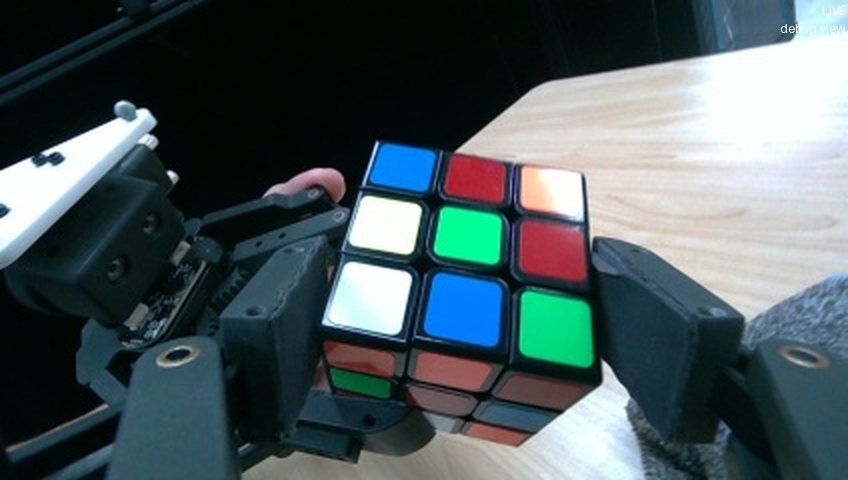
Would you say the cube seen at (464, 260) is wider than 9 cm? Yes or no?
no
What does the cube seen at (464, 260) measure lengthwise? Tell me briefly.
7.7 cm.
